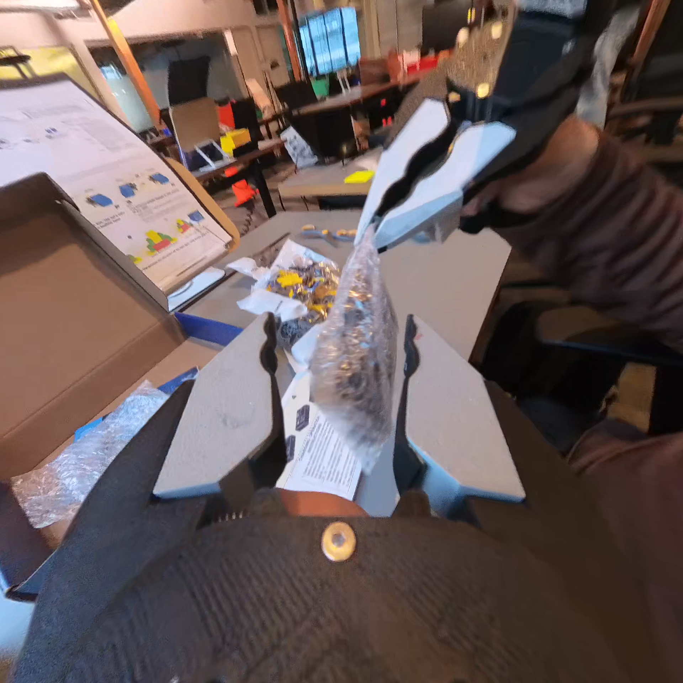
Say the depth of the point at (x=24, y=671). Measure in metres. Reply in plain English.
The range from the camera to the point at (x=24, y=671) is 0.040 metres.
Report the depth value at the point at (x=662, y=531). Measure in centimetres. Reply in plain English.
Relative to the camera, the point at (x=662, y=531) sits at a depth of 20.4 centimetres.
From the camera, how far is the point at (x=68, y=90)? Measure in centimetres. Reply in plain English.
The point at (x=68, y=90) is at a depth of 58.4 centimetres.
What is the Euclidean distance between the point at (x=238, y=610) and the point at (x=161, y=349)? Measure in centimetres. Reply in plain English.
The distance of the point at (x=238, y=610) from the point at (x=161, y=349) is about 55.7 centimetres.
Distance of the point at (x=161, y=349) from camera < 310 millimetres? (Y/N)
N
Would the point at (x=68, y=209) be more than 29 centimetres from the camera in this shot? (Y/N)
Y
